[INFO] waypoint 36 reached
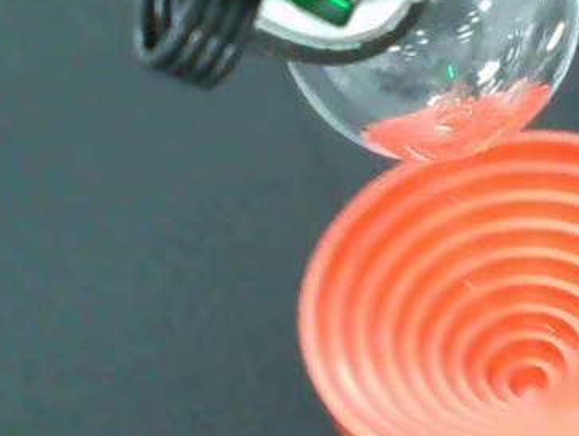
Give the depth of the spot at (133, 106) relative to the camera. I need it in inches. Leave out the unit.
14.2
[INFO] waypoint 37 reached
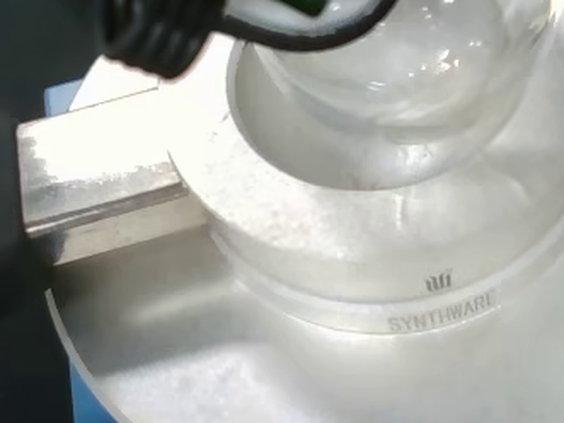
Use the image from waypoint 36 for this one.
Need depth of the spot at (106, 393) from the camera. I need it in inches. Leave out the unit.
11.2
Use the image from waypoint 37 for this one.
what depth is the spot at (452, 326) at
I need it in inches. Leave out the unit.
7.4
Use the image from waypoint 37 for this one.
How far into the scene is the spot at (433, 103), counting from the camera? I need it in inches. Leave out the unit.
6.6
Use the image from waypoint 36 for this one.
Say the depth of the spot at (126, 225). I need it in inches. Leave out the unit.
12.8
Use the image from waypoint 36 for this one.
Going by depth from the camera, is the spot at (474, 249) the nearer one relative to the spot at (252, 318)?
Yes
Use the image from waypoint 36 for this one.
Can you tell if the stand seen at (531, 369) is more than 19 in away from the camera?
No
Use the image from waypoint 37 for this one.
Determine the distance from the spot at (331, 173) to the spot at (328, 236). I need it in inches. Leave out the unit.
0.5
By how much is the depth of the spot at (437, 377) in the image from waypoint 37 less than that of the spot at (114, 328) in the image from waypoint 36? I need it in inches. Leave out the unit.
4.5
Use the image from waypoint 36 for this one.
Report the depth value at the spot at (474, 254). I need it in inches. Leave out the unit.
9.3
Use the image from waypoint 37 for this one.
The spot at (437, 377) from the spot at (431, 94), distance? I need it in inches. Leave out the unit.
2.1
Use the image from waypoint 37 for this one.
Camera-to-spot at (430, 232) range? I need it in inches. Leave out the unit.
6.9
